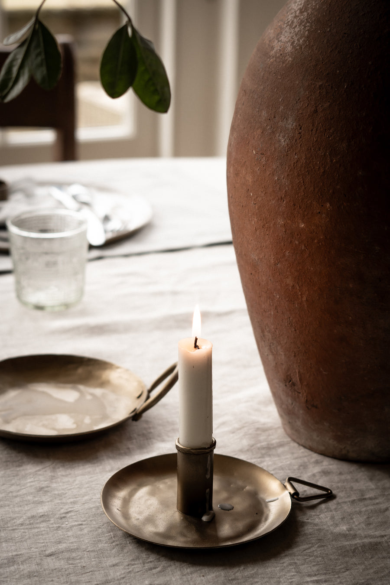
**How wide is the white candle from the gripper's point of view? Answer in m.**
0.021m

**Do you know how wide the clear drinking glass is? Answer in m.**
0.078m

**Before I go further, how long is the brass candle holder at pixel x=192, y=495? Answer in m.**
0.158m

**Guess how far the clear drinking glass is from the lens. Answer in m.**
1.041m

**how far away is the brass candle holder at pixel x=192, y=495 from the white candle at pixel x=196, y=389
Answer in m.**
0.079m

